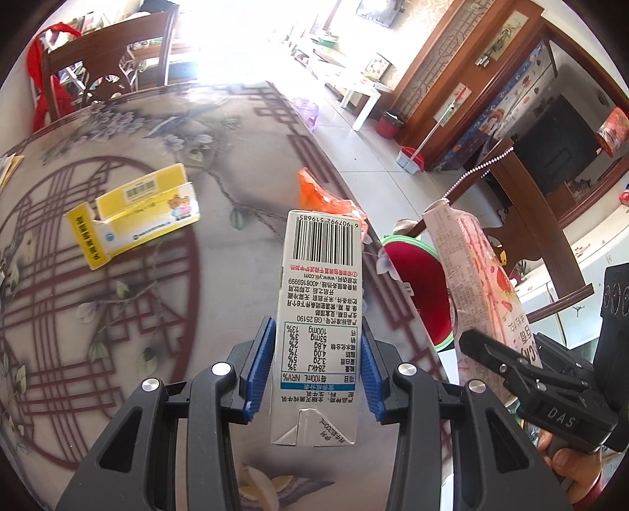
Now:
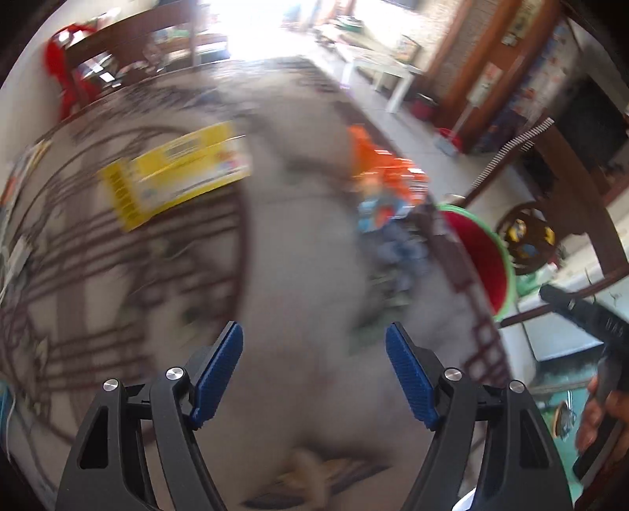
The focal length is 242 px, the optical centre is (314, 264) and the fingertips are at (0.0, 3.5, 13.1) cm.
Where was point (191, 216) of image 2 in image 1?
[149, 258]
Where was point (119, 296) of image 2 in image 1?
[88, 332]
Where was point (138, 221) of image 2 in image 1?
[100, 262]
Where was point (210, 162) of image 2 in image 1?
[165, 208]
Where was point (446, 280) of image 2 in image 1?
[385, 316]
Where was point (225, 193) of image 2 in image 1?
[178, 237]
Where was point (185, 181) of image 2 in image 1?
[143, 225]
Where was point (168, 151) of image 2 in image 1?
[128, 192]
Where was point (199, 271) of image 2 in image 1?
[157, 312]
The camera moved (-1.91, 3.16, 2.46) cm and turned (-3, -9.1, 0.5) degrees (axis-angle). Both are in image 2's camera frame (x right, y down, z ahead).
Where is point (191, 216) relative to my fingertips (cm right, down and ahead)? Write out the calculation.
In image 1: (149, 258)
Lens distortion: too large to triangulate
Depth ~ 21.9 cm
Right of the camera ~ -12.4 cm
Down from the camera ~ -4.9 cm
Offset = (right, down, depth) - fingertips = (-12.4, -4.9, 21.9) - (0.0, 3.5, 13.1) = (-12.4, -8.4, 8.8) cm
Between the fingers? no
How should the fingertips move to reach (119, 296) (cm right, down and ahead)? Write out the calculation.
In image 1: (88, 332)
Lens distortion: too large to triangulate
Depth ~ 17.2 cm
Right of the camera ~ -18.4 cm
Down from the camera ~ 2.9 cm
Offset = (right, down, depth) - fingertips = (-18.4, 2.9, 17.2) - (0.0, 3.5, 13.1) = (-18.4, -0.6, 4.1) cm
Between the fingers? no
